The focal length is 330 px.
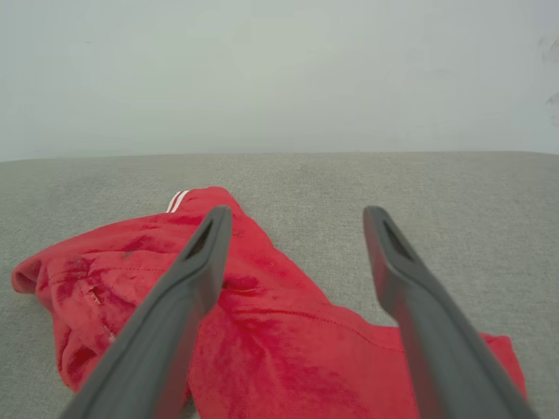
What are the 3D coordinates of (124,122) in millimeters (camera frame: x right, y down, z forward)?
(-331, -187, 711)

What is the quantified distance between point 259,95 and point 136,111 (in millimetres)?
269

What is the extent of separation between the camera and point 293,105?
0.624 metres

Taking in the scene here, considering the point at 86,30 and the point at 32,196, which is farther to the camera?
the point at 86,30

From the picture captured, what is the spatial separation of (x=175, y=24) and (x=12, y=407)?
580 millimetres

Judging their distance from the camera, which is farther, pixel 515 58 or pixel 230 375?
pixel 515 58

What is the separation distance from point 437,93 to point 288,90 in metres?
0.266

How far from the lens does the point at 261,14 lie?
54.2cm

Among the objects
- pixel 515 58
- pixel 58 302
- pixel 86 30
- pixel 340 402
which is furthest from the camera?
pixel 86 30

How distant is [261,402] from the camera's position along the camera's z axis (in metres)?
0.197

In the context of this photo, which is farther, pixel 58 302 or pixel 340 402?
pixel 58 302

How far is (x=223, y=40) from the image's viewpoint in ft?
1.896

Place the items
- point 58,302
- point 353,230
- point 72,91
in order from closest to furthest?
point 58,302, point 353,230, point 72,91

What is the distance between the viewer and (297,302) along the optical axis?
0.223 metres

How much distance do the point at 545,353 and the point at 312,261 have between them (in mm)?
179

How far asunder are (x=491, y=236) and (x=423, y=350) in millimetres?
289

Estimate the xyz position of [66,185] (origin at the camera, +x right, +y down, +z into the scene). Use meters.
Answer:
(-0.301, -0.035, 0.474)

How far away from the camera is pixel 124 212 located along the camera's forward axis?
0.394 m

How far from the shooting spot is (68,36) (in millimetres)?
624

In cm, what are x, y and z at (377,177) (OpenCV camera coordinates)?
(12.1, -4.0, 40.1)

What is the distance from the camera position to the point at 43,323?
279mm

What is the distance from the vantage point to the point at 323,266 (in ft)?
0.954

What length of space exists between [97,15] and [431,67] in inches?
23.81
